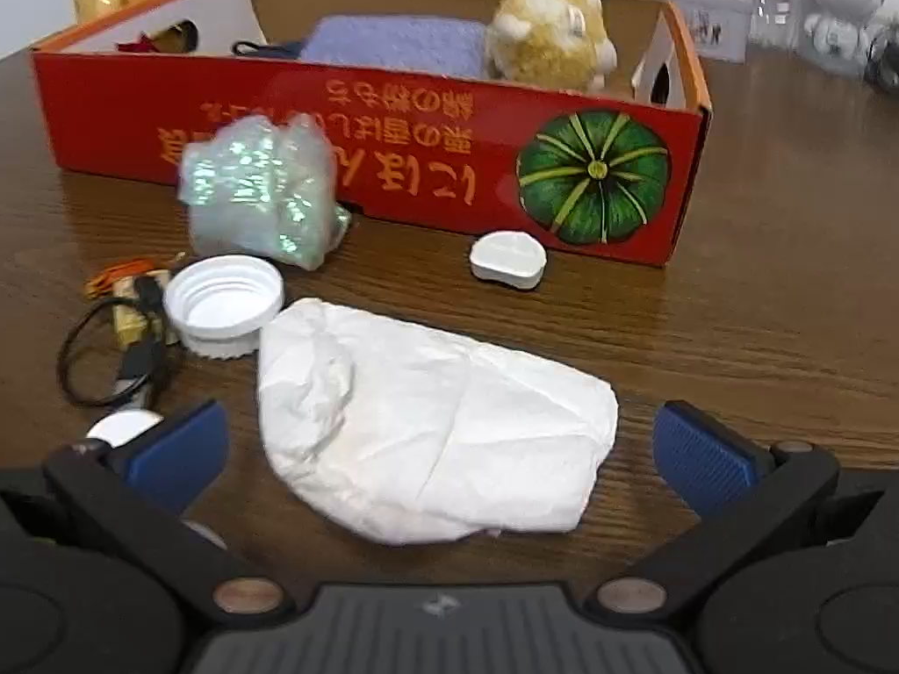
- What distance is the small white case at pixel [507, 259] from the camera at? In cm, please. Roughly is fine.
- 24 cm
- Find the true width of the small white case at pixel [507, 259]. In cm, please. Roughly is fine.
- 3 cm
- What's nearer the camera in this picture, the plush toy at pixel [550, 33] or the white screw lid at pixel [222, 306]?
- the white screw lid
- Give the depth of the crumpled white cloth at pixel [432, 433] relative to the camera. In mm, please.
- 174 mm
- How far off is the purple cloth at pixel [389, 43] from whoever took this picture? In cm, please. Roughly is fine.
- 32 cm
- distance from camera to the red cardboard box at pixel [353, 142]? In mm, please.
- 262 mm
